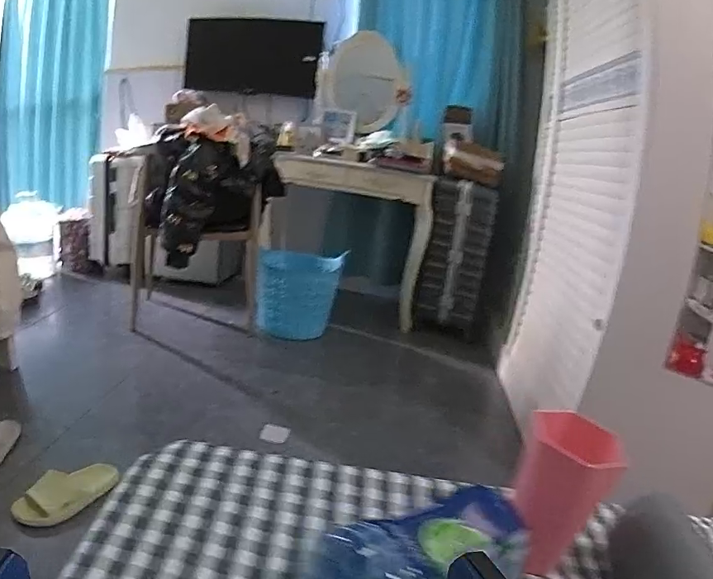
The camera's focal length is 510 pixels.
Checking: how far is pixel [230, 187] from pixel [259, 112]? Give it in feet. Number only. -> 3.7
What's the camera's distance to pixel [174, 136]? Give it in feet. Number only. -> 5.1
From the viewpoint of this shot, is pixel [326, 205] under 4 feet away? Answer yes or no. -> no
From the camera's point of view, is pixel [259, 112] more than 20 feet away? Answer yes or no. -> no
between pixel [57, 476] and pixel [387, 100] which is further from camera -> pixel [387, 100]
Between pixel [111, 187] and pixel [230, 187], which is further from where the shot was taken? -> pixel [111, 187]
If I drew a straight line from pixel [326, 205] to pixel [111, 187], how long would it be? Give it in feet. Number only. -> 3.6
